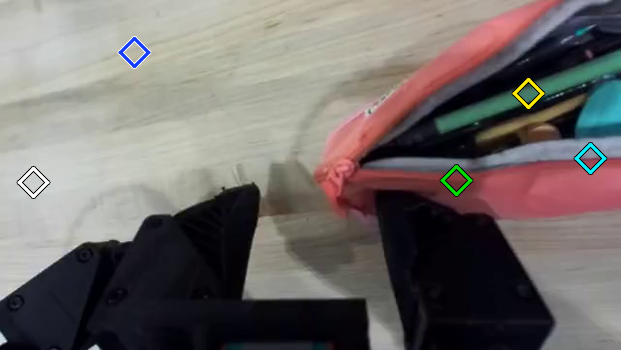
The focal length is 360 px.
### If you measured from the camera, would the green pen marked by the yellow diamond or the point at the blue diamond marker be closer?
The green pen marked by the yellow diamond sits closer.

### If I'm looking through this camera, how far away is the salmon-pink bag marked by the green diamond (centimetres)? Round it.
Around 20 cm.

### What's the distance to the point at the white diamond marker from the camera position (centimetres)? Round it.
I'd estimate 34 cm.

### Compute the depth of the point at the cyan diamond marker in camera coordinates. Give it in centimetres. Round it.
The depth is 17 cm.

